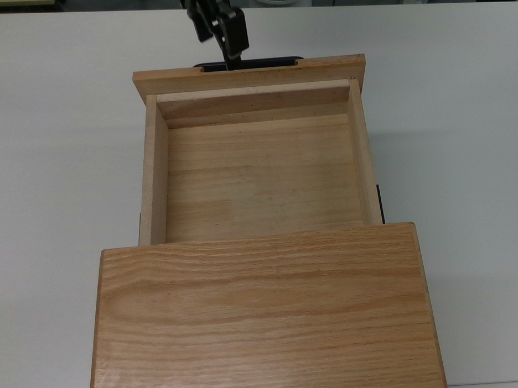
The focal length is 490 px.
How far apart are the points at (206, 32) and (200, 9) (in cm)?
10.0
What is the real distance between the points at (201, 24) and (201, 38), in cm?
2.3
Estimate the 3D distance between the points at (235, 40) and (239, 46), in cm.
1.1
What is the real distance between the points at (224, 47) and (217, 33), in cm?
1.9
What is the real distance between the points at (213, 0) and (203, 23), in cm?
11.0
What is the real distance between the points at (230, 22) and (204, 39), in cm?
13.8
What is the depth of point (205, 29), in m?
0.69
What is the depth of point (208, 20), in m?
0.61
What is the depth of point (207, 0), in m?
0.59
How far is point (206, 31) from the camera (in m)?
0.70
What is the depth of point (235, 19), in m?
0.58
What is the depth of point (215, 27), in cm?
61.4
